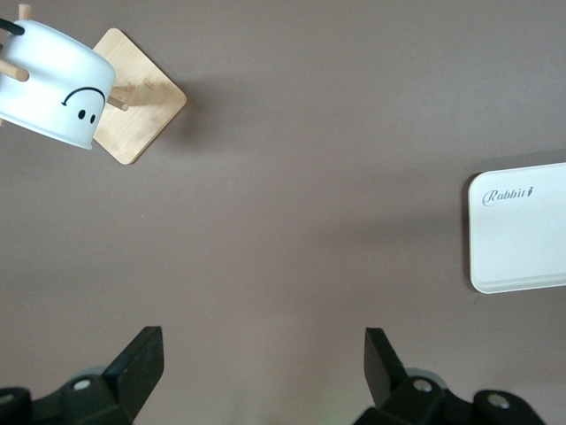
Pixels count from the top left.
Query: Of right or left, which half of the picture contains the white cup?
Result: left
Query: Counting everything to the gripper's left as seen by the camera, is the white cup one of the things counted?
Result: yes
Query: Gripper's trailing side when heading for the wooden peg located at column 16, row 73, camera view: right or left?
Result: right
